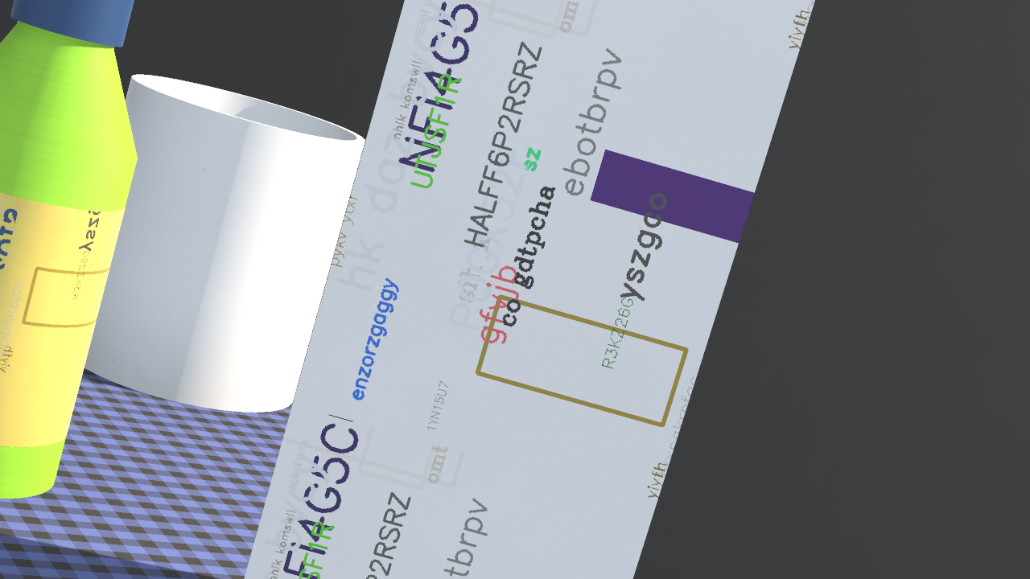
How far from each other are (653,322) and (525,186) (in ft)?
0.103

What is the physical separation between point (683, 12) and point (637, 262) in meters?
0.042

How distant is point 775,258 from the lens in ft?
9.138

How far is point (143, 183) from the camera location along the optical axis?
1.986ft

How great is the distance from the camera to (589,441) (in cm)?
29.6

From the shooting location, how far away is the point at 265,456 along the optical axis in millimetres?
579

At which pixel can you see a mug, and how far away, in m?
[221,246], 0.602 m

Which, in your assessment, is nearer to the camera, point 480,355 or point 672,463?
point 480,355

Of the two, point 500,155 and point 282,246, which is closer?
point 500,155

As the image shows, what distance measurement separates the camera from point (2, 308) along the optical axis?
1.498 ft

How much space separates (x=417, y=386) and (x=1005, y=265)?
247.5 centimetres

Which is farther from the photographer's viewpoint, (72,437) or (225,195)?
(225,195)

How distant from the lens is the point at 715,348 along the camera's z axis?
9.280 feet

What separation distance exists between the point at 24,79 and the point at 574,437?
224 mm

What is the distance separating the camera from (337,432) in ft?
0.970

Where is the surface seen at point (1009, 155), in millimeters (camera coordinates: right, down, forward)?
(745, -202, 2641)

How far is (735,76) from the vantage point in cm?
28.6

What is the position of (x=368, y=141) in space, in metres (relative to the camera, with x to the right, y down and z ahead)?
(-0.024, -0.024, 0.288)
